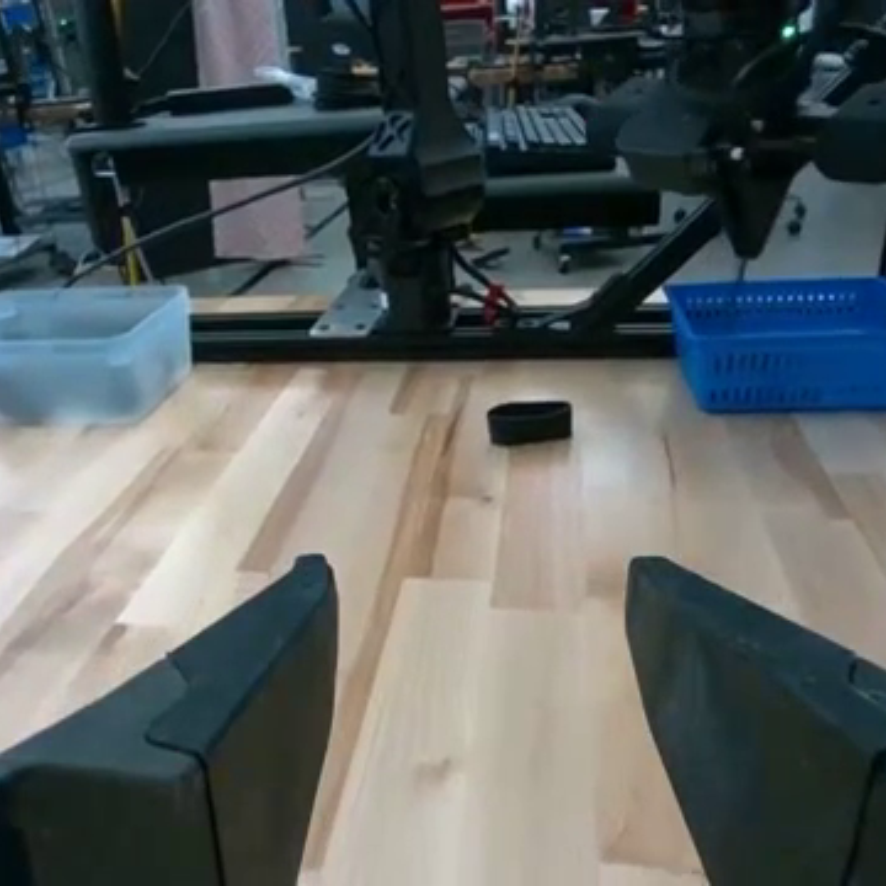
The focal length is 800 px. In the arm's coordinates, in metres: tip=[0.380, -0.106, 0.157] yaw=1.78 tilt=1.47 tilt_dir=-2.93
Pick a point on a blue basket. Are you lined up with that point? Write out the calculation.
Blue basket: at (806, 343)
Spot straight below the gripper: below the picture
Gap right in the picture ~ 0.223 m
Gap up in the picture ~ 0.369 m
Picture right, in the arm's axes = (cos(yaw), sin(yaw)) = (cos(1.78), sin(1.78)) = (-0.208, 0.978)
Picture up, in the arm's axes = (-sin(yaw), cos(yaw)) = (-0.978, -0.208)
Move = gap right * picture right + gap up * picture up = 0.223 * (-0.208, 0.978) + 0.369 * (-0.978, -0.208) = (-0.407, 0.141) m
Goal = tip + move = (0.380, -0.106) + (-0.407, 0.141) = (-0.027, 0.035) m
Distance to move = sqrt((-0.407)**2 + 0.141**2) = 0.431 m
Lined up (within 0.02 m)? 0.431 >= 0.02, so no
